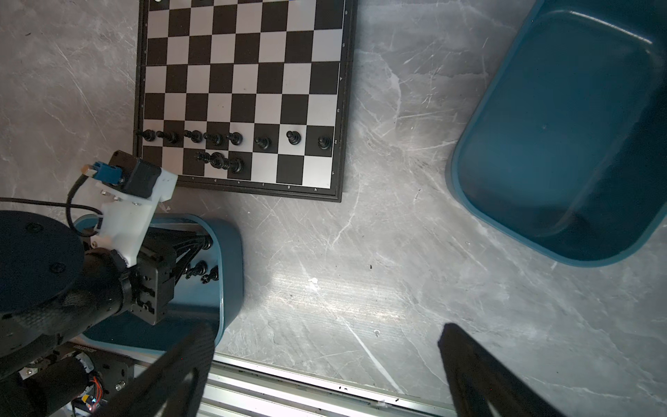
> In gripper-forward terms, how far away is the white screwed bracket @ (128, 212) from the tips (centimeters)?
around 12.7 cm
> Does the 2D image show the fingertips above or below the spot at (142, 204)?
below
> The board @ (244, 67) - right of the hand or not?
no
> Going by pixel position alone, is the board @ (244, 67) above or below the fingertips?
above
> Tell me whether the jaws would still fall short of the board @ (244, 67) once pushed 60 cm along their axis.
no
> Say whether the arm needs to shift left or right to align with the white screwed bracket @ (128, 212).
left
